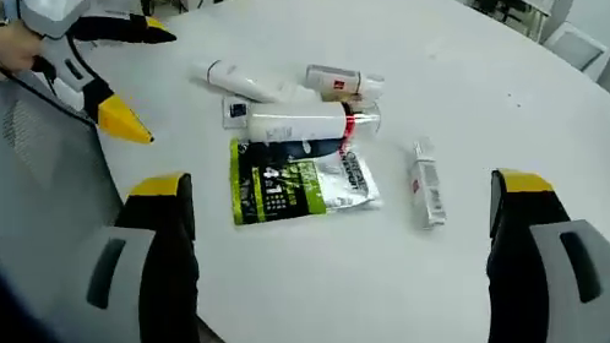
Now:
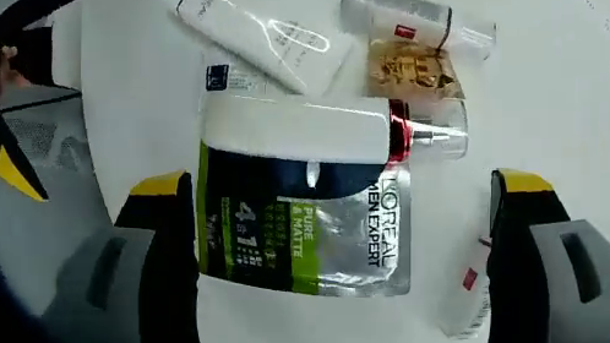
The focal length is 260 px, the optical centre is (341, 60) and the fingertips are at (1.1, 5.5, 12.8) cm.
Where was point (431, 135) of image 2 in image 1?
[363, 119]
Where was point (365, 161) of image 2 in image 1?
[332, 136]
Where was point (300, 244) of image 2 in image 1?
[309, 183]
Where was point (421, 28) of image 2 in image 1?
[347, 81]
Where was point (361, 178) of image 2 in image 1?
[333, 145]
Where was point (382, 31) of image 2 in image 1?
[327, 86]
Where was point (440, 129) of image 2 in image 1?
[367, 116]
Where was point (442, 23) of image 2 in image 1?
[356, 77]
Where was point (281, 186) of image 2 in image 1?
[288, 157]
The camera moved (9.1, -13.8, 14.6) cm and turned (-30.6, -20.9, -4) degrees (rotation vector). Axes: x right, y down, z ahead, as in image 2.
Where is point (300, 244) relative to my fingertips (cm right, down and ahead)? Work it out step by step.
Same point in image 1: (309, 183)
Lens distortion: too large to triangulate
Depth ≈ 14.0 cm
Right of the camera ≈ -2.7 cm
Down from the camera ≈ 12.3 cm
Offset = (right, down, depth) - fingertips = (-2.7, 12.3, 14.0) - (1.1, 5.5, 12.8) = (-3.8, 6.8, 1.2) cm
Is that point where the fingertips would close? no
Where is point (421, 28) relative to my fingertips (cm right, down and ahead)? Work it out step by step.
Same point in image 1: (347, 81)
Lens distortion: small
With the camera's turn undone = (347, 81) rotated by (30.6, 20.9, 4) degrees = (460, -69)
Parallax in y = -69 - 28 = -97 px
Pixels from centre = -69 - 60 = -129 px
Depth = (focal length · move down - pixels from centre · move ahead) / parallax = (260 · (-13.8) - (-129) · 14.6) / (-97) = (-3588 - (-1883.4)) / (-97) = -1704.6 / (-97) = 17.6 cm
Right of the camera ≈ 5.7 cm
Down from the camera ≈ -2.2 cm
Offset = (right, down, depth) - fingertips = (5.7, -2.2, 17.6) - (1.1, 5.5, 12.8) = (4.6, -7.7, 4.8) cm
Is that point where the fingertips would close? no
